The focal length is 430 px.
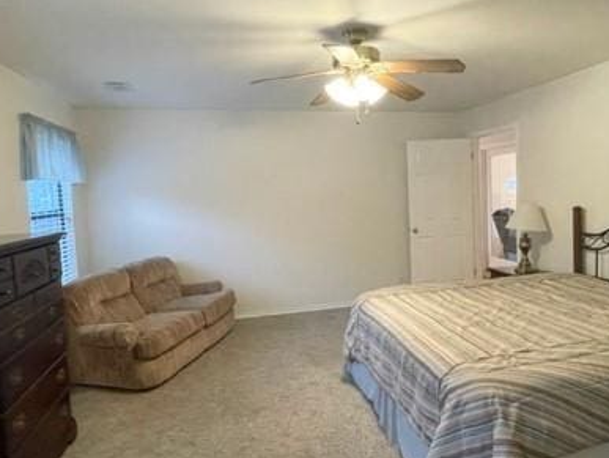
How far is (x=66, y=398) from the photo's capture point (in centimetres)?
276

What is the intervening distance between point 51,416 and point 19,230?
1563 mm

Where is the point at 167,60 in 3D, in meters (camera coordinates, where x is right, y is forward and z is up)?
(-0.97, 3.06, 1.21)

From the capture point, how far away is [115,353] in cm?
340

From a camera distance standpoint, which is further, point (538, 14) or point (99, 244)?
point (99, 244)

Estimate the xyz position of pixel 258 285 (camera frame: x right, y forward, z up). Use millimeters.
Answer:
(-527, 5128, -659)

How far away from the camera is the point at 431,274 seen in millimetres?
5281

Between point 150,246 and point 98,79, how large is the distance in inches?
77.0

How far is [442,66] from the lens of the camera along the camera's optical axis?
2382 mm

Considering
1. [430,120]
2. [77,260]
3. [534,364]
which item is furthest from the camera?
[430,120]

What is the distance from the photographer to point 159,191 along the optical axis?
15.9ft

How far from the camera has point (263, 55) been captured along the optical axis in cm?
296

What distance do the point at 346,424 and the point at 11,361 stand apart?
1.88m

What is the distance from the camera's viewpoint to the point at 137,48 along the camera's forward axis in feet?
9.15

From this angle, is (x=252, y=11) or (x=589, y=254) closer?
(x=252, y=11)

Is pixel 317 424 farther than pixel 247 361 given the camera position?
No

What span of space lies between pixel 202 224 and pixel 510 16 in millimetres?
3704

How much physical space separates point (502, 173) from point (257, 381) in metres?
4.65

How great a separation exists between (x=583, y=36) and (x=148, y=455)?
3794 millimetres

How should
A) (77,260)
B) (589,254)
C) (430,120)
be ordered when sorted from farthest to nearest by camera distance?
(430,120) → (77,260) → (589,254)

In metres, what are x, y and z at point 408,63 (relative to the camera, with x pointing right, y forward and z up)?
(0.61, 2.39, 0.96)

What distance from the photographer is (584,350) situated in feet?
6.40

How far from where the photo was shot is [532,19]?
2.38 metres
